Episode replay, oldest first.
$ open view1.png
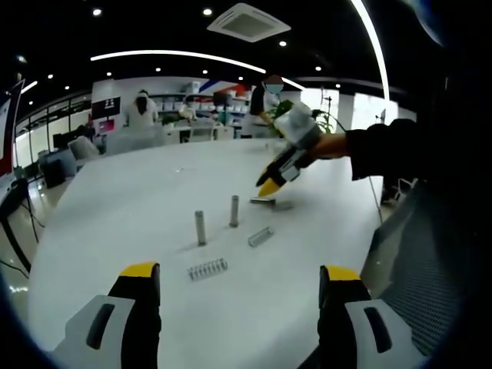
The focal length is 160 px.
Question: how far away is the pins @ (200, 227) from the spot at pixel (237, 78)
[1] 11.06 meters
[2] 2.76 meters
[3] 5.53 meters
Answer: 3

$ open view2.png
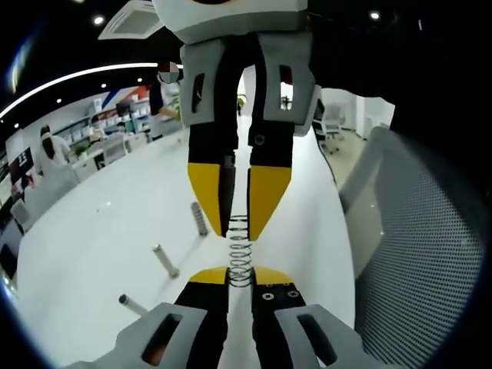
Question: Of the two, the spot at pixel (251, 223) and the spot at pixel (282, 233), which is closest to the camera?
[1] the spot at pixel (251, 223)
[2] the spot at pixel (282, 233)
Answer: 1

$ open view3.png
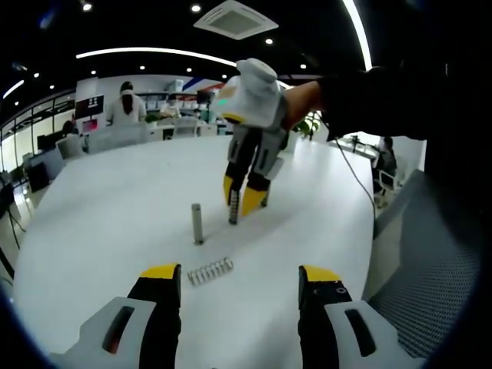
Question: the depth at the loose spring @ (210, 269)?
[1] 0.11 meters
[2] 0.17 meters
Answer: 2

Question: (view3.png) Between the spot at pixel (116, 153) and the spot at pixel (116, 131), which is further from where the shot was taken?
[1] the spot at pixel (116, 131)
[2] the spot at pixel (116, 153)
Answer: 1

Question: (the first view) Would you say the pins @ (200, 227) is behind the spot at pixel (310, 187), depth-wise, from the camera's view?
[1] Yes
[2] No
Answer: 2

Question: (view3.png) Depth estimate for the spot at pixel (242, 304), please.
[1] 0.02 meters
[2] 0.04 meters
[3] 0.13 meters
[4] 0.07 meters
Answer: 3

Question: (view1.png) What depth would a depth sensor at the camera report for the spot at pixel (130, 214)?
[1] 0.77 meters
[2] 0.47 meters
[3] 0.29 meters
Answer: 3

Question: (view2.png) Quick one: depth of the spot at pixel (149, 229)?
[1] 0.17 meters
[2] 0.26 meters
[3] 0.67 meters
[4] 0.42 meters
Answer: 2

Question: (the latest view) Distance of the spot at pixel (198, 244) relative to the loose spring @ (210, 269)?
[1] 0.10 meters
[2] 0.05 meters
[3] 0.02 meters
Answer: 2

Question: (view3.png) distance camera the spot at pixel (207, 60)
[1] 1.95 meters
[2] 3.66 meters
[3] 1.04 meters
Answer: 2

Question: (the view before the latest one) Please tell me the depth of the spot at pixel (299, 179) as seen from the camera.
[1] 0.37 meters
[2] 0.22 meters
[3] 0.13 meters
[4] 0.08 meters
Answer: 1

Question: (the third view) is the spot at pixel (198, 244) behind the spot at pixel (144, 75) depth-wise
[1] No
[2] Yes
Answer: 1

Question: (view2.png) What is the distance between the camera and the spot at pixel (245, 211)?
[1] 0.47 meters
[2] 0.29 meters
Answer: 2

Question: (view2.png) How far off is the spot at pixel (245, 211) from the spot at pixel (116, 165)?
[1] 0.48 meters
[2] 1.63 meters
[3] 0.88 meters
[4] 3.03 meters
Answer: 3

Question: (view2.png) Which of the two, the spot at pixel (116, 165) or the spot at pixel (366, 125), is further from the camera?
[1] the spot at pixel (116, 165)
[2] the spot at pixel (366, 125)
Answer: 2

